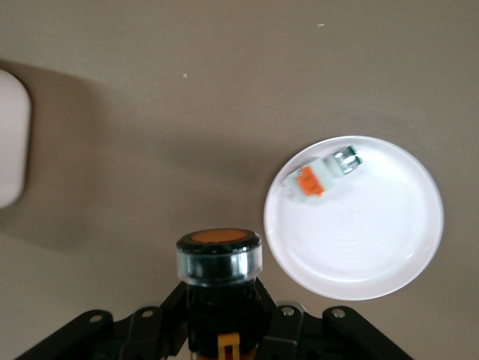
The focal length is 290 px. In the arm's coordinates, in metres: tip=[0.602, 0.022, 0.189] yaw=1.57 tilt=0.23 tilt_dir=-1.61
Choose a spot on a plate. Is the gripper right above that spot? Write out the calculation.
Plate: pixel (356, 243)
Going straight down, the gripper lands at: (265, 216)
Offset right in the image ≈ 0.104 m
Offset up in the image ≈ -0.032 m
Image right, in the arm's axes = (cos(yaw), sin(yaw)) = (cos(1.57), sin(1.57)) = (0.001, 1.000)
Image up, in the arm's axes = (-sin(yaw), cos(yaw)) = (-1.000, 0.001)
Move = offset right × image right + offset up × image up = 0.104 × (0.001, 1.000) + (-0.032) × (-1.000, 0.001) = (0.032, 0.104) m
Goal = tip + move = (0.602, 0.022) + (0.032, 0.104) = (0.634, 0.126) m
Distance to move = √(0.032² + 0.104²) = 0.109 m
Lined up (within 0.02 m)? 0.109 ≥ 0.02, so no
